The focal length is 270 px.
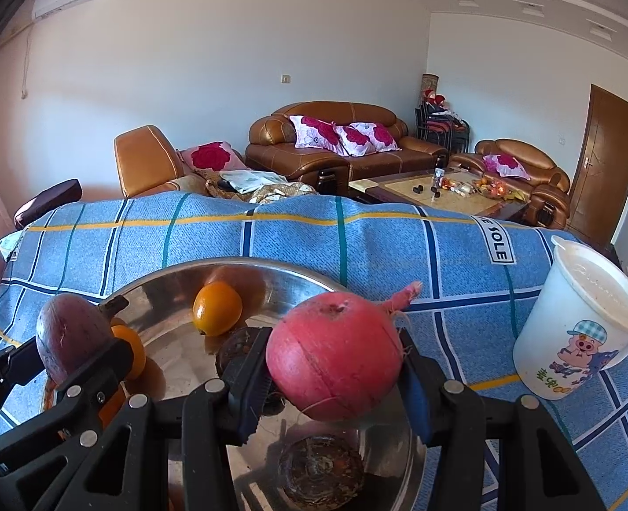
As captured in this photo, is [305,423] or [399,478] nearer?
[399,478]

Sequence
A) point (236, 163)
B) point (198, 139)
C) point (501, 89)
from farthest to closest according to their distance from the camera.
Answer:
point (501, 89), point (198, 139), point (236, 163)

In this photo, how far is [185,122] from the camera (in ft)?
6.465

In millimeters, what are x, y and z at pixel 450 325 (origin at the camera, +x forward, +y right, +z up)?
(196, 111, -57)

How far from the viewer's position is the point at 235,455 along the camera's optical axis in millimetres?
116

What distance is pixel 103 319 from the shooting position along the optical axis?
10.3 centimetres

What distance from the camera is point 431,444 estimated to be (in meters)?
0.059

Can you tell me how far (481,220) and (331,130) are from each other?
2.255 metres

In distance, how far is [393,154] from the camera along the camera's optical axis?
249.6cm

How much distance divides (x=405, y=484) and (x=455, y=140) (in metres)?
3.964

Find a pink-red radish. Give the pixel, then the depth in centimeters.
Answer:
(336, 355), 8.0 centimeters

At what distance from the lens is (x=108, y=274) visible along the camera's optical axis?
0.701 feet

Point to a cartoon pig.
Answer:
(580, 326)

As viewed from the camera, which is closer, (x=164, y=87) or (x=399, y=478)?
(x=399, y=478)

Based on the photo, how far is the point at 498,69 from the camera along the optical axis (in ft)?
8.074

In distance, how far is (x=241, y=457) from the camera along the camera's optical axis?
11.5cm

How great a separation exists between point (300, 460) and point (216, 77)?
2.627 metres

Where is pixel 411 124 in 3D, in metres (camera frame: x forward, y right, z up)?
(3.632, 1.464, 2.028)

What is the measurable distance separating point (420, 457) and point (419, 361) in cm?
4.9
